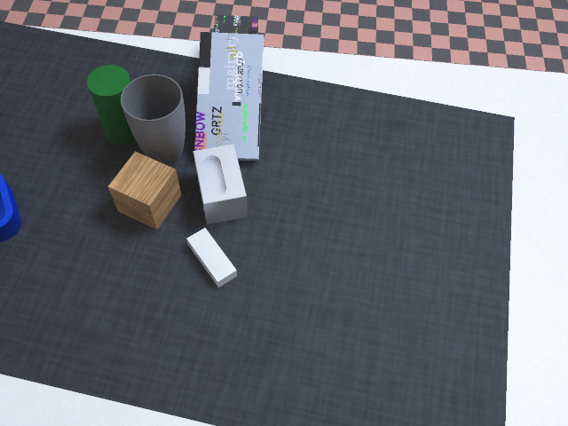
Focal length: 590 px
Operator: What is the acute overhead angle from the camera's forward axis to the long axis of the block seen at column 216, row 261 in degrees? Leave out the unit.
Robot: 39
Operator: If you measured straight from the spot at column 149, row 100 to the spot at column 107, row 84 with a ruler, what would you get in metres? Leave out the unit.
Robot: 0.043
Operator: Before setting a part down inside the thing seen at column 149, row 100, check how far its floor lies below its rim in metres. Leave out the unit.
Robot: 0.081
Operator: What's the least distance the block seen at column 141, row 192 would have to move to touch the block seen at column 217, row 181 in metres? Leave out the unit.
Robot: 0.019
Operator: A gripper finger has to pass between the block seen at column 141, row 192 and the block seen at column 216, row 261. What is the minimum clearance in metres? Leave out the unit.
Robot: 0.036
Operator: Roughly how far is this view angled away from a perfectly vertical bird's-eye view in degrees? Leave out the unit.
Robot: 31
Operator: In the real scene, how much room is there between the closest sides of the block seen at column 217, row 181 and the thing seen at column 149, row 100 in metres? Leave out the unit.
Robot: 0.019
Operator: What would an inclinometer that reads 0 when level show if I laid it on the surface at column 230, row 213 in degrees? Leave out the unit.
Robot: 90
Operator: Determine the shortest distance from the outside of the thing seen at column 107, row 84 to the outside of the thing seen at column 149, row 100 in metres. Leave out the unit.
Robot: 0.007
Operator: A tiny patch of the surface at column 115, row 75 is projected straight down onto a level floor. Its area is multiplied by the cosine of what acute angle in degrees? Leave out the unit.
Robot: 0
